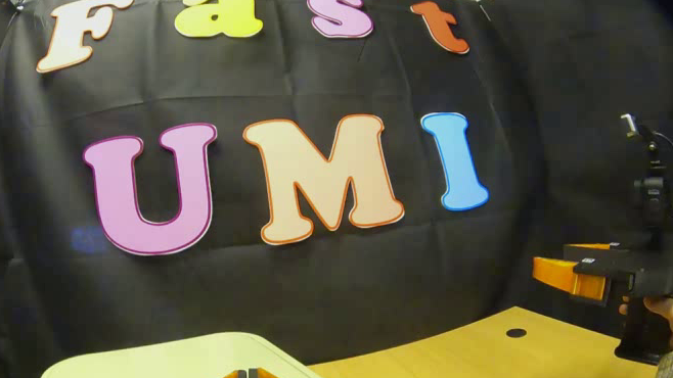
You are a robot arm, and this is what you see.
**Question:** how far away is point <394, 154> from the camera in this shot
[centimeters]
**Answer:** ~77.5 cm.

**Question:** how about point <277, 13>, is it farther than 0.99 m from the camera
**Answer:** No.

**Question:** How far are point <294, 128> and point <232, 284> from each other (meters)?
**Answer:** ~0.404 m.

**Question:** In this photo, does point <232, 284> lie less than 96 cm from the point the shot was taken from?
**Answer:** Yes.

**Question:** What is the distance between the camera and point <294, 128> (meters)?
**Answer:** ~0.699 m.

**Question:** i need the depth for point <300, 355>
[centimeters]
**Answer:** ~64.0 cm.

